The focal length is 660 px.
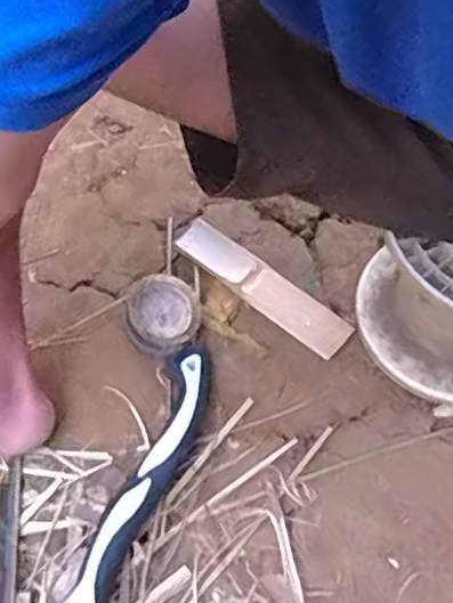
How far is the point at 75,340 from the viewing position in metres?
0.72

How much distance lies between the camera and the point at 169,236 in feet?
2.56

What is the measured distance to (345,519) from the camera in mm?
659

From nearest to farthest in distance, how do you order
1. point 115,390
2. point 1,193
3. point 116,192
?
point 1,193 < point 115,390 < point 116,192

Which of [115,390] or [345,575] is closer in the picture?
[345,575]

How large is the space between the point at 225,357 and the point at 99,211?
237 mm

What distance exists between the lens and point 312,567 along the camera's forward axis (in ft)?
2.08

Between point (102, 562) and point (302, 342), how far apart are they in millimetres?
295

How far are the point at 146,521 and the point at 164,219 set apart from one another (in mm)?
342

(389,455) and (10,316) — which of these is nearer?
(10,316)

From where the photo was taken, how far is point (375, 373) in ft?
2.36

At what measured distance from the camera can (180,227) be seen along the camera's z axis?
0.79 m

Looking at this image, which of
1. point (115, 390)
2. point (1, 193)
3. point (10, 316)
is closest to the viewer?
point (1, 193)

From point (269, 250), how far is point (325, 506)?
10.99 inches

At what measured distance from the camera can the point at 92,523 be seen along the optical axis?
0.63m

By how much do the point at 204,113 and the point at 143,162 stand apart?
37.8 cm

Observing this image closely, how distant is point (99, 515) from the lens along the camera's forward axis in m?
0.64

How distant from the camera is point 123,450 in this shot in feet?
2.23

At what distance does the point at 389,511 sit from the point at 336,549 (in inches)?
2.52

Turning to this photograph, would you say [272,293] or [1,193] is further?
[272,293]

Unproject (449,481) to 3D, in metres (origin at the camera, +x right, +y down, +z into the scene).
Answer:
(0.206, 0.167, 0.679)

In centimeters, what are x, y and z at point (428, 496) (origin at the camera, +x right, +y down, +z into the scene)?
(18.5, 18.0, 67.3)

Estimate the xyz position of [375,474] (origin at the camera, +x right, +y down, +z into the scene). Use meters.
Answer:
(0.139, 0.163, 0.679)
